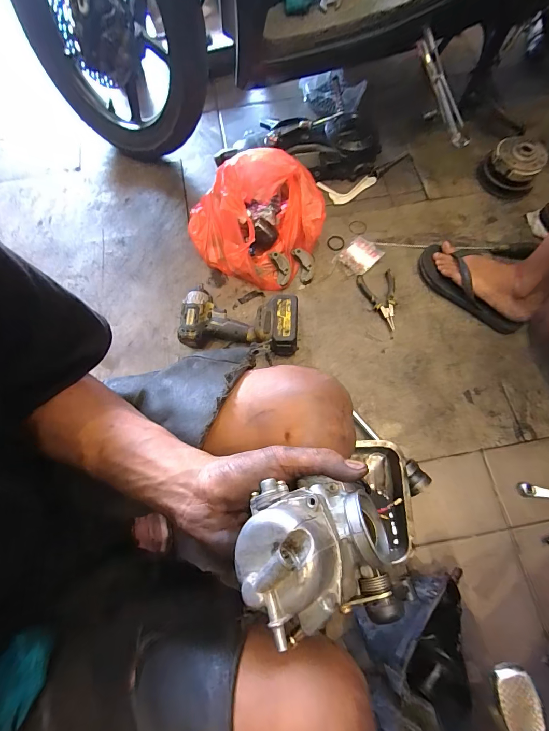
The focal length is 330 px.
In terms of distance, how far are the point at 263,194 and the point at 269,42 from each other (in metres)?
0.269

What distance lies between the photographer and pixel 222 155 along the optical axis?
89.7 centimetres

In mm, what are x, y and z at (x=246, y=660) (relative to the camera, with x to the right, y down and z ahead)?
(-21, 220, 244)

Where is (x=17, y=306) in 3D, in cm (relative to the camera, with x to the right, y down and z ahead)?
(-18.5, -4.2, 23.9)

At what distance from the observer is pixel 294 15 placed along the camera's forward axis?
708 mm

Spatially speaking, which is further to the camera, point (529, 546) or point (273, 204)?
point (273, 204)

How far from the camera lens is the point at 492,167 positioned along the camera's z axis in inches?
35.30

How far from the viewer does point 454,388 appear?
0.729 meters

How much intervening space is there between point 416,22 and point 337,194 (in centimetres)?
34.0

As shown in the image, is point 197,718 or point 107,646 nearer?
point 197,718

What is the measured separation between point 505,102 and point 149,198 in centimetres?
123.8

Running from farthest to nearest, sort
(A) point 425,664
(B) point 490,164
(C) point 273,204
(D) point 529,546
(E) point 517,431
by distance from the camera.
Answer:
(B) point 490,164 → (C) point 273,204 → (E) point 517,431 → (D) point 529,546 → (A) point 425,664

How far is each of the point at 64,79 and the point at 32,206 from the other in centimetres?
33.8

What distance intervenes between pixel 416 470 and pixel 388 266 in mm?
482

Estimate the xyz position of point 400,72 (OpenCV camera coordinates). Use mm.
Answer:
(371, -863, 1008)

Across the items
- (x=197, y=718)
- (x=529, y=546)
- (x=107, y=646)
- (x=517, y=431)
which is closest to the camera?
(x=197, y=718)

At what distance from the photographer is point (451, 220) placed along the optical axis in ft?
2.896

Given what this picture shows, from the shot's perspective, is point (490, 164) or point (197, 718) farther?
point (490, 164)

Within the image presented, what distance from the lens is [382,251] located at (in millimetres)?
841

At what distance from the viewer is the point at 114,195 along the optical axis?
3.027 ft

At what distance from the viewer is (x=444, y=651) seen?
0.532m

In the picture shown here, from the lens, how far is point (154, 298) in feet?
2.628

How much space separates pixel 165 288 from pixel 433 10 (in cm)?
77.8
